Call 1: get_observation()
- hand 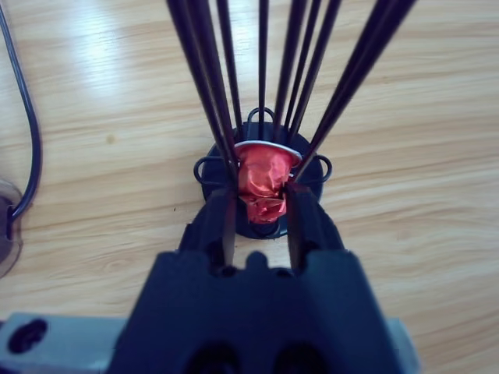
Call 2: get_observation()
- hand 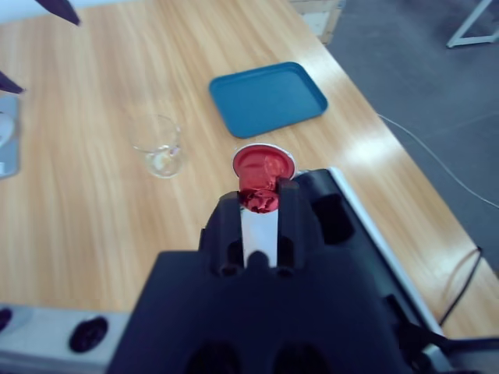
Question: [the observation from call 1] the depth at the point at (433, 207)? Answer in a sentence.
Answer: As far as I can tell, the point at (433, 207) is 218 mm from the camera.

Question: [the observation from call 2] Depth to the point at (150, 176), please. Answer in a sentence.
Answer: Seen from the camera, the point at (150, 176) lies at a depth of 404 mm.

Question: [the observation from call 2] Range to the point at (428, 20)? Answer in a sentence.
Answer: The photo places the point at (428, 20) at a depth of 2173 mm.

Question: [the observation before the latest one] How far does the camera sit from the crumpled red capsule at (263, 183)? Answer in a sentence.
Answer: In camera coordinates, the crumpled red capsule at (263, 183) has a depth of 111 mm.

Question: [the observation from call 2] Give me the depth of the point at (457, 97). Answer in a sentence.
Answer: From the lens, the point at (457, 97) is about 1741 mm away.

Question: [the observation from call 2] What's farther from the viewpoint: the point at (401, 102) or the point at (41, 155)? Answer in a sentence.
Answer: Measured from the camera, the farther of the point at (401, 102) and the point at (41, 155) is the point at (401, 102).

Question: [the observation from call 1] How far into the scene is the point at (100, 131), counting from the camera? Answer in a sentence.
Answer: Seen from the camera, the point at (100, 131) lies at a depth of 223 mm.

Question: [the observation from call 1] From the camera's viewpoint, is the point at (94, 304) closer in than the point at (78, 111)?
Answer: yes

